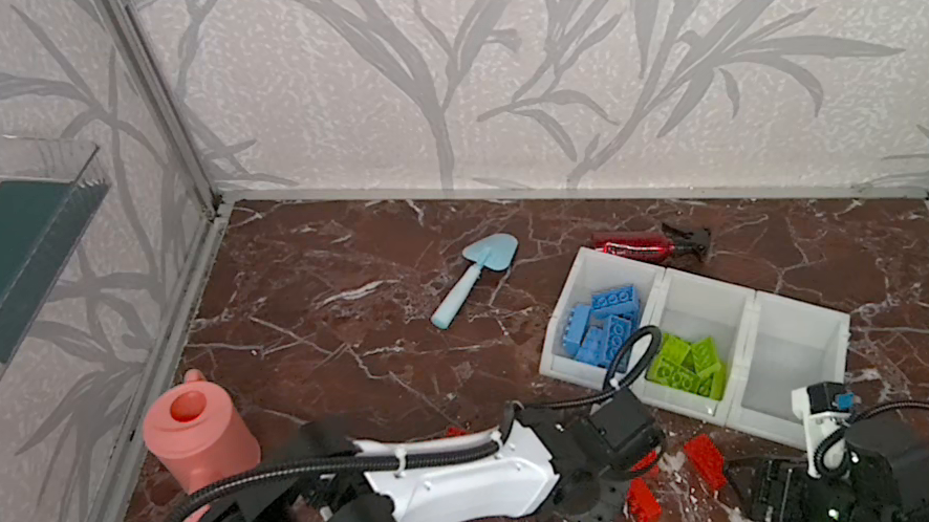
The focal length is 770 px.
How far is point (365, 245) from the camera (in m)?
1.17
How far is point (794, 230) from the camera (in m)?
1.19
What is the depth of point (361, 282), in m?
1.12
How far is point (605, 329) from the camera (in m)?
1.02
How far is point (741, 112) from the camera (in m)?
1.16
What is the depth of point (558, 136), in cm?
119.0
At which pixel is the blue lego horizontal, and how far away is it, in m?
(625, 300), 1.043 m
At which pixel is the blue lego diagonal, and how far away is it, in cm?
(575, 325), 104.2 cm
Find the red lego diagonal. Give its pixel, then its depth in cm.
(705, 454), 92.8 cm
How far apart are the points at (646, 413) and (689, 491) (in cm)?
26.8
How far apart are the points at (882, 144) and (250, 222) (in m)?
0.99
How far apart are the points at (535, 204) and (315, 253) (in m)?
0.34
